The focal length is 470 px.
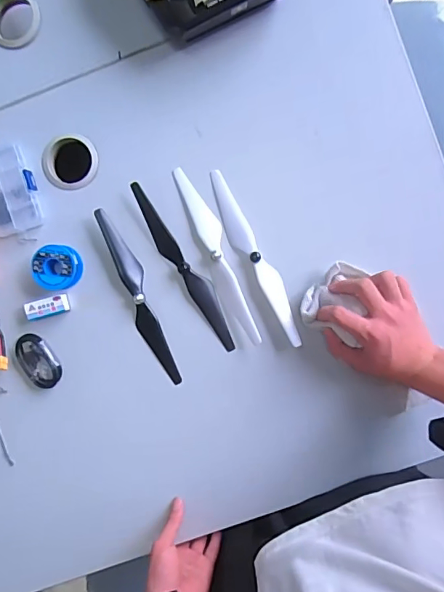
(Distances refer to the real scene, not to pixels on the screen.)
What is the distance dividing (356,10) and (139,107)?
0.922 ft

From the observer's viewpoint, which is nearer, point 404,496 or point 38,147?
point 404,496

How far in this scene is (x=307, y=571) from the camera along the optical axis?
42.7 centimetres

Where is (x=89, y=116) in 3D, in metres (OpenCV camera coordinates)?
(-0.162, -0.219, 0.566)

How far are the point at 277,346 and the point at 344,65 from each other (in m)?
0.35

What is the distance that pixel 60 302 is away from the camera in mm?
583

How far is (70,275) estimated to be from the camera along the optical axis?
0.57 m

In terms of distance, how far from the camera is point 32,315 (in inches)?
22.95

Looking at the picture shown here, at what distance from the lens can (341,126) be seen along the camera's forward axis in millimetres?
579

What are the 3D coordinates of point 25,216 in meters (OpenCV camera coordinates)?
(-0.245, -0.099, 0.582)

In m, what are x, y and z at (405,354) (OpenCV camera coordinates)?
(0.205, 0.065, 0.521)

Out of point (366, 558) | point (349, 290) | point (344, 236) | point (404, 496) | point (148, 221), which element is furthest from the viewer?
point (344, 236)

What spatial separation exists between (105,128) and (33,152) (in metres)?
0.10

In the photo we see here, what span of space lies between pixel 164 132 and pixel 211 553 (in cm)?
54.0

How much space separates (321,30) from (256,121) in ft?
0.42

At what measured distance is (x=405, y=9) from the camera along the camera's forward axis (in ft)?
6.04

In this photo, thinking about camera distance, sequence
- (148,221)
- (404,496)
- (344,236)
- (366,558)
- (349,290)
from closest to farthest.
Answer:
(366,558) < (404,496) < (349,290) < (148,221) < (344,236)

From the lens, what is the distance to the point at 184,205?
1.894ft

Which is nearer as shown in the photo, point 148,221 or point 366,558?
point 366,558

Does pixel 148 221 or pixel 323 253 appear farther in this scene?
pixel 323 253

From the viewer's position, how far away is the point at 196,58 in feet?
1.82

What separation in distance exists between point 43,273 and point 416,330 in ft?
1.48

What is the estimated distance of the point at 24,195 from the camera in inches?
22.82
